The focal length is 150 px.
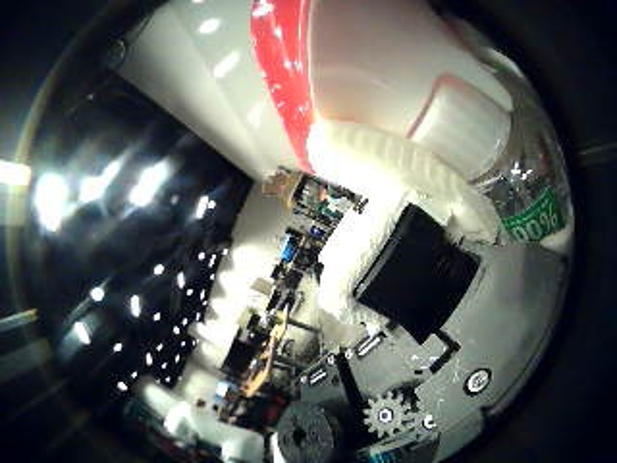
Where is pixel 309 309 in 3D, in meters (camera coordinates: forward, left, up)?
(3.309, -0.079, -1.973)

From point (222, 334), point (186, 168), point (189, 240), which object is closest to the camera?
point (186, 168)

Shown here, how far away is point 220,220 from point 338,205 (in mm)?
4819

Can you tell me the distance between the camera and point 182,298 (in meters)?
3.774

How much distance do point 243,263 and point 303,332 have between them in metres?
3.724

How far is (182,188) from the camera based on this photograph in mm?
2750

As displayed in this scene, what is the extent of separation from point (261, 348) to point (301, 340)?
1.384 m

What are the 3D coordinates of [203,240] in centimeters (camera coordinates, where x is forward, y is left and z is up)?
(419.2, 337.3, -36.6)

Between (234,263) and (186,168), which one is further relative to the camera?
(234,263)

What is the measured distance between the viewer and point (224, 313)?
16.422ft

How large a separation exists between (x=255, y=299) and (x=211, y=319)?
228.6cm

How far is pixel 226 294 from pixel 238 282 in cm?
75.5

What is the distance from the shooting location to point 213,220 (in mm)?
4348

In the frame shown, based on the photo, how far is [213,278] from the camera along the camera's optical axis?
5363 millimetres

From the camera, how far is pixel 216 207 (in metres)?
4.272

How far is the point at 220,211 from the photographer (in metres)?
4.535

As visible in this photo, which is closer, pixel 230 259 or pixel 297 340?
pixel 297 340

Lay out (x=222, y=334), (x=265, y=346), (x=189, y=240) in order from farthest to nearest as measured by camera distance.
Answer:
(x=222, y=334) > (x=189, y=240) > (x=265, y=346)

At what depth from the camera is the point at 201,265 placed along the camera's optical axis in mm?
4461

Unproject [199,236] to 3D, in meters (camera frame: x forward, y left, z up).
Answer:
(3.962, 3.344, -0.229)

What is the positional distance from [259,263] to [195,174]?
149.36 inches

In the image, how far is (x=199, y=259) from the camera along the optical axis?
14.076 ft

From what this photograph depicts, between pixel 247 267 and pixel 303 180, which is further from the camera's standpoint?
pixel 247 267
